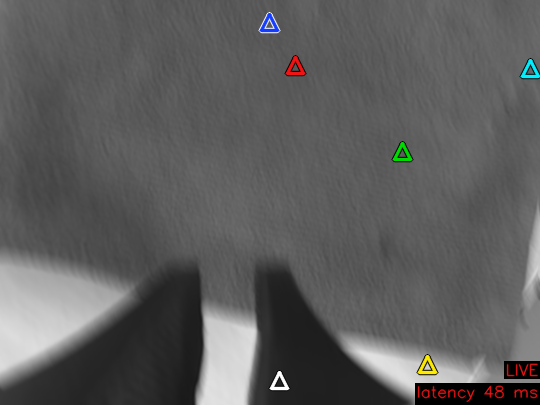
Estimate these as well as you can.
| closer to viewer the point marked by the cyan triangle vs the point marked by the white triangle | the point marked by the white triangle |
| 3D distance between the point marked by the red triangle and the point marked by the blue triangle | 0.7 in |
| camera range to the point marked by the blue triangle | 7.5 in |
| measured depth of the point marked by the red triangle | 7.6 in |
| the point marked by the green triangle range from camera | 7.9 in |
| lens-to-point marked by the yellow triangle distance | 8.6 in |
